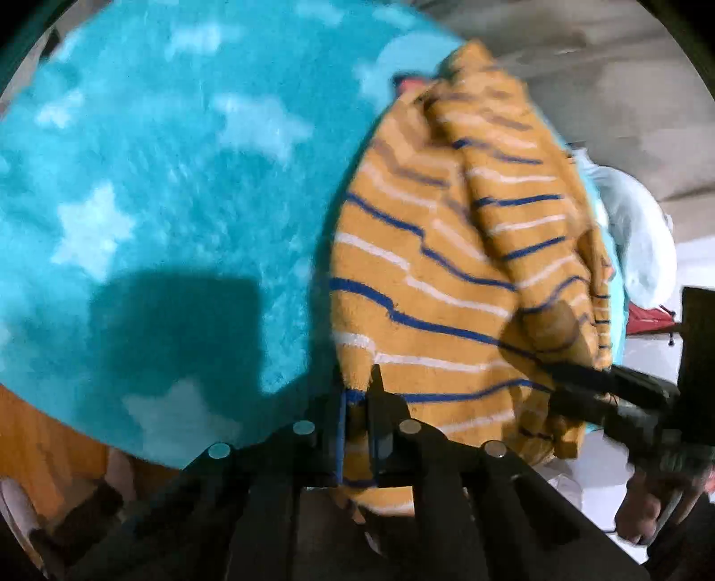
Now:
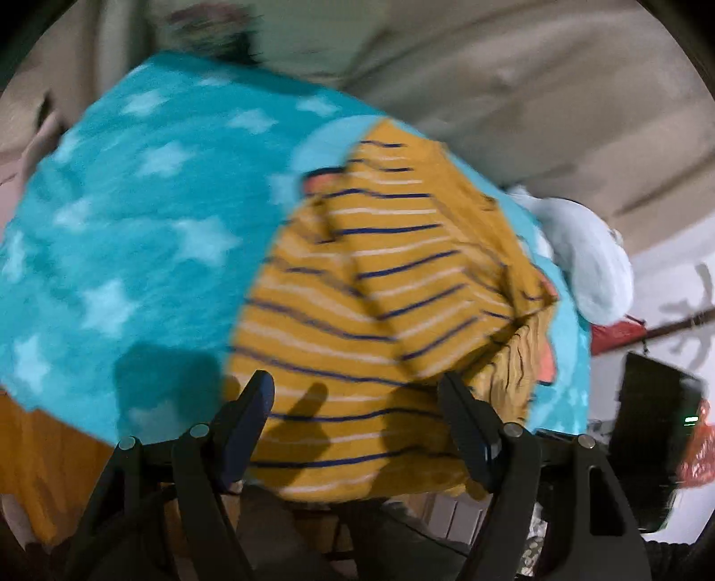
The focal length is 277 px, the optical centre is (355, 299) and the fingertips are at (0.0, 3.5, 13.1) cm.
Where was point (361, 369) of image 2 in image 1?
[481, 326]
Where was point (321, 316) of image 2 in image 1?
[439, 247]
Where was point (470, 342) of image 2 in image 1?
[570, 303]
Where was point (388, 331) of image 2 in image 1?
[507, 278]
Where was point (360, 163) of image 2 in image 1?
[466, 75]
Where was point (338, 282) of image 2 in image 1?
[455, 203]
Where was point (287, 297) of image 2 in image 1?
[401, 208]
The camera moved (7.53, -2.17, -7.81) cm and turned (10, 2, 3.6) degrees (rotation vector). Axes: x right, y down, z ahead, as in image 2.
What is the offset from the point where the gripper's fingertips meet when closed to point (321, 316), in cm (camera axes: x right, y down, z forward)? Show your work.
Match in image 1: (439, 247)
Lens distortion: small
With the camera's turn undone = (439, 247) rotated by (-10, -2, -3.6) degrees = (425, 291)
Parallax in x = 425 - 321 = 104 px
Pixels from centre = 425 - 355 = 70 px
Depth = (focal length * move right - pixels from centre * move ahead) / parallax = (277 * 7.53 - 70 * (-7.81)) / 104 = (2085.81 - (-546.7)) / 104 = 2632.51 / 104 = 25.3 cm
Right of the camera = (x - centre x) * depth / focal length = (321 - 355) * 25.3 / 277 = -3.1 cm
Down from the camera = (y - centre y) * depth / focal length = (316 - 299) * 25.3 / 277 = 1.6 cm
Offset = (right, down, depth) - fingertips = (-3.1, 1.6, 25.3) - (0.0, 3.5, 13.1) = (-3.1, -1.9, 12.2) cm
If I closed now, would that point be between the fingertips? no
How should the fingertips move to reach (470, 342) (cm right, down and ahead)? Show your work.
Match in image 1: (570, 303)
Lens distortion: too large to triangulate
Depth by eye ≈ 29.8 cm
Right of the camera ≈ 13.3 cm
Down from the camera ≈ 4.9 cm
Offset = (right, down, depth) - fingertips = (13.3, 4.9, 29.8) - (0.0, 3.5, 13.1) = (13.3, 1.4, 16.7) cm
If I closed now, would that point be between the fingertips? no
